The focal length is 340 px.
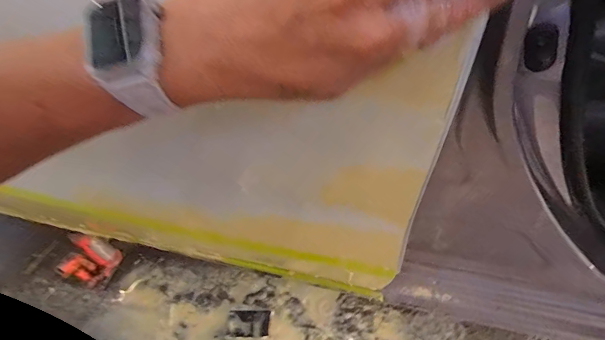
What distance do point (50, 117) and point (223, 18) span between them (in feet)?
0.39

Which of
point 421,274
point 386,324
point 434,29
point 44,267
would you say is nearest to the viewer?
point 434,29

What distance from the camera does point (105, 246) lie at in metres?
1.02

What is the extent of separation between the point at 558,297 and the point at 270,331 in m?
0.64

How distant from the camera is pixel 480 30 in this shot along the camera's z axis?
21.6 centimetres

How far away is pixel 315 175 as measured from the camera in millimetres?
354

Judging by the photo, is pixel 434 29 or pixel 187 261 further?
pixel 187 261

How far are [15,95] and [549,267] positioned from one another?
59.7 centimetres

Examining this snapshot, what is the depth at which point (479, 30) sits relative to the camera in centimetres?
21.6

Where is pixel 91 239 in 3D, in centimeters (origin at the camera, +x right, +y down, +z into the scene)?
(-59.0, 19.4, 95.6)

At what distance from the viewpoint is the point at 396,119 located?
27.9 centimetres

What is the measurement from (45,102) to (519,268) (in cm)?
56.6

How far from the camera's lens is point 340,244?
423 millimetres

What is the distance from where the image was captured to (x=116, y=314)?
0.95 m

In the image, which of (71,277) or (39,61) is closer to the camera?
(39,61)

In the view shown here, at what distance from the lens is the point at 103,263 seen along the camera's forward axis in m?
1.01

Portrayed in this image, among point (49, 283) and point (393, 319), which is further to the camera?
point (49, 283)

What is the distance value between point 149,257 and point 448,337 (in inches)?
34.56

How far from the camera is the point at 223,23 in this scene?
18.0 centimetres

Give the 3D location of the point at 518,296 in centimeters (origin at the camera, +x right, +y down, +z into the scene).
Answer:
(31.4, 18.4, 49.7)

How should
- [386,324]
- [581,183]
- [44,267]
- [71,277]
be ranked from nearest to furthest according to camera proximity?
1. [581,183]
2. [386,324]
3. [71,277]
4. [44,267]

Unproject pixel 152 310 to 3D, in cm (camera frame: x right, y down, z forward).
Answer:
(-41.9, 39.3, 95.2)

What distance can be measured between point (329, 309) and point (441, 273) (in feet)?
1.57
